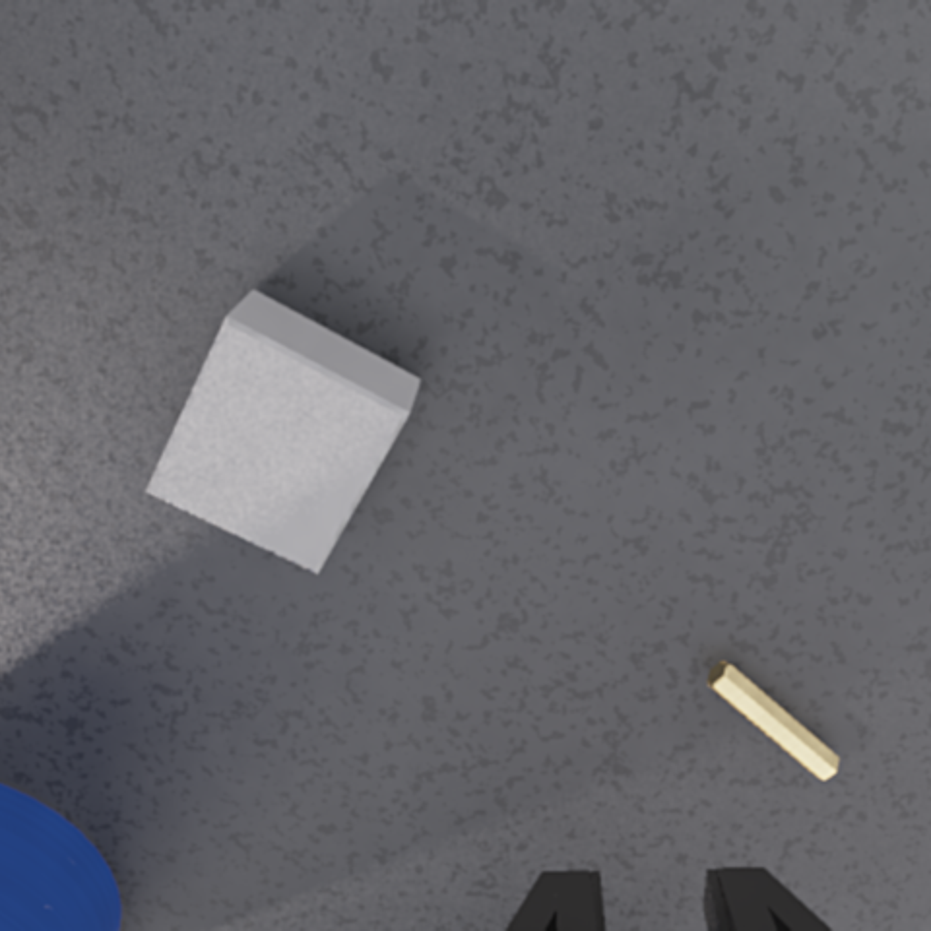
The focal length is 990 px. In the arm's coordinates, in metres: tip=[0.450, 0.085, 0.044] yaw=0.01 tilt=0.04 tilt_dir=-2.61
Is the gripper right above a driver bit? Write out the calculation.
Driver bit: at (772, 720)
Going straight down, the gripper lands at: (595, 394)
Gap right in the picture ≈ 0.036 m
Gap up in the picture ≈ -0.069 m
Picture right, in the arm's axes = (cos(yaw), sin(yaw)) = (cos(0.01), sin(0.01)) = (1.000, 0.010)
Picture up, in the arm's axes = (-sin(yaw), cos(yaw)) = (-0.010, 1.000)
Move = gap right · picture right + gap up · picture up = 0.036 · (1.000, 0.010) + (-0.069) · (-0.010, 1.000) = (0.037, -0.069) m
New position = tip + move = (0.450, 0.085) + (0.037, -0.069) = (0.487, 0.016) m
Distance to move = √(0.037² + (-0.069)²) = 0.078 m
Lined up (within 0.02 m)? 0.078 ≥ 0.02, so no
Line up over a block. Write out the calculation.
Block: at (282, 431)
Going straight down, the gripper lands at: (595, 394)
Gap right in the picture ≈ -0.053 m
Gap up in the picture ≈ 0.001 m
Picture right, in the arm's axes = (cos(yaw), sin(yaw)) = (cos(0.01), sin(0.01)) = (1.000, 0.010)
Picture up, in the arm's axes = (-sin(yaw), cos(yaw)) = (-0.010, 1.000)
Move = gap right · picture right + gap up · picture up = -0.053 · (1.000, 0.010) + 0.001 · (-0.010, 1.000) = (-0.053, 0.000) m
New position = tip + move = (0.450, 0.085) + (-0.053, 0.000) = (0.397, 0.085) m
Distance to move = √((-0.053)² + 0.000²) = 0.053 m
Lined up before moving (within 0.02 m)? 0.053 ≥ 0.02, so no
